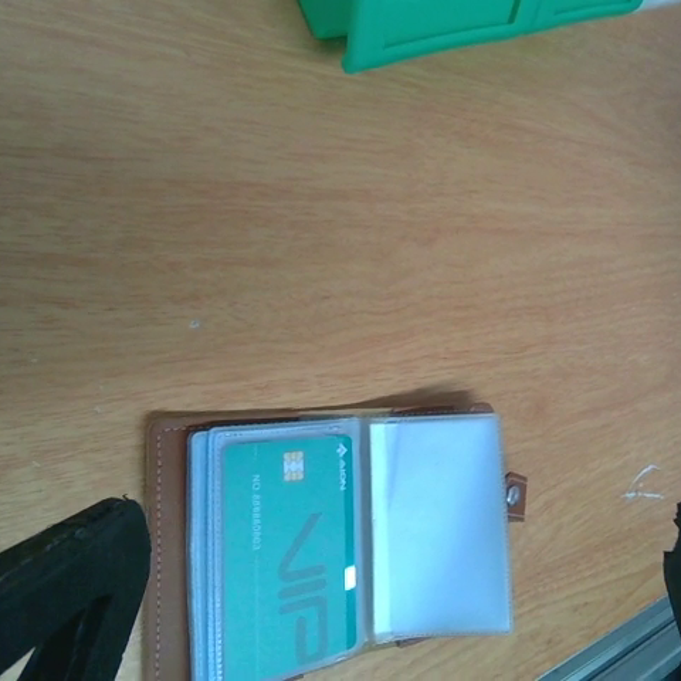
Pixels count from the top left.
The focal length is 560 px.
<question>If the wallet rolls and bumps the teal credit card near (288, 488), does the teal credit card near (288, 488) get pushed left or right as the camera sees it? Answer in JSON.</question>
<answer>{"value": "left"}</answer>
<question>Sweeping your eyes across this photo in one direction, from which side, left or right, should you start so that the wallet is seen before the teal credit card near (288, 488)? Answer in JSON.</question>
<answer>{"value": "right"}</answer>
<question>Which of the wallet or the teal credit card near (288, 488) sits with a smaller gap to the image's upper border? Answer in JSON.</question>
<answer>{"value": "the teal credit card"}</answer>
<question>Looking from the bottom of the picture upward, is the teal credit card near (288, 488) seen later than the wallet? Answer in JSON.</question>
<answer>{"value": "yes"}</answer>
